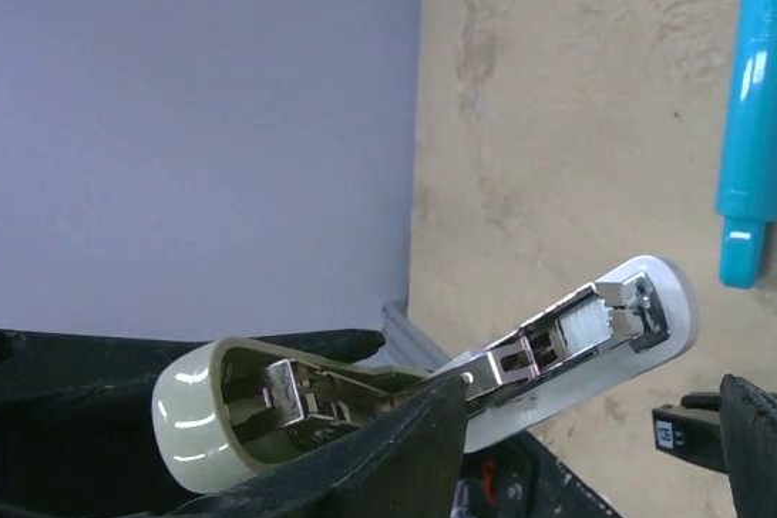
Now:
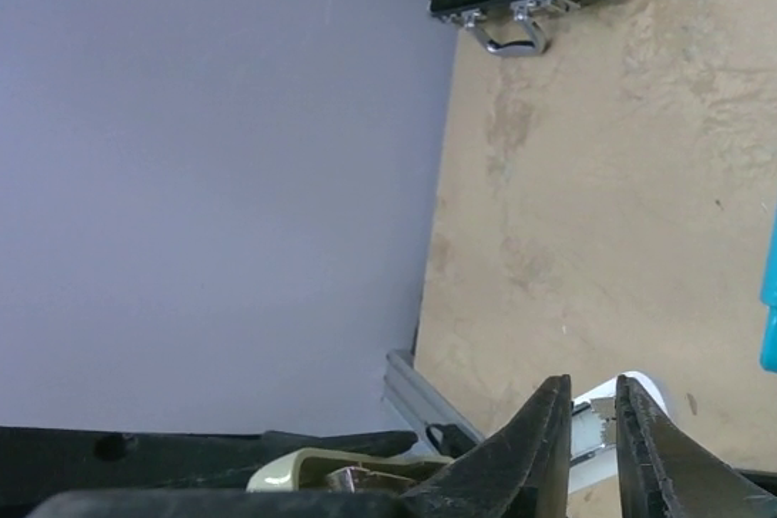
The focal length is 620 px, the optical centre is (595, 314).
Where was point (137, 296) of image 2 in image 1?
[122, 259]
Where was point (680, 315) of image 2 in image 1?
[646, 238]
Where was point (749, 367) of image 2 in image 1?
[712, 286]
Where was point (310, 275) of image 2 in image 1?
[296, 230]
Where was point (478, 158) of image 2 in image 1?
[451, 97]
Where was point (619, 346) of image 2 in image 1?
[591, 277]
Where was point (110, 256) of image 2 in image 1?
[90, 220]
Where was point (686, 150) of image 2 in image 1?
[644, 62]
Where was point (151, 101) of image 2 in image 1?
[111, 57]
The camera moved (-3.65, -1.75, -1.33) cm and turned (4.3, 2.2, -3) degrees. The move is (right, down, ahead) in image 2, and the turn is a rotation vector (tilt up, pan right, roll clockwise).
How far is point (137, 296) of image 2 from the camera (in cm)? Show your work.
Same point in image 1: (122, 259)
Lens distortion: small
Without the rotation = (122, 259) rotated by (-4.3, -2.2, 3) degrees = (88, 279)
Disparity in x = 88 − 137 = -49 px
Pixels from centre = 88 − 595 = -507 px
Depth = (focal length × move right − pixels from centre × move ahead) ÷ disparity = (620 × (-3.65) − (-507) × (-1.33)) ÷ (-49) = (-2263 − 674.31) ÷ (-49) = -2937.31 ÷ (-49) = 59.9 cm
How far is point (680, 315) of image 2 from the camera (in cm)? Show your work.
Same point in image 1: (646, 238)
Lens distortion: small
Without the rotation = (646, 238) rotated by (-4.3, -2.2, 3) degrees = (625, 287)
Disparity in x = 625 − 680 = -55 px
Pixels from centre = 625 − 595 = 30 px
Depth = (focal length × move right − pixels from centre × move ahead) ÷ disparity = (620 × (-3.65) − 30 × (-1.33)) ÷ (-55) = (-2263 − (-39.9)) ÷ (-55) = -2223.1 ÷ (-55) = 40.4 cm
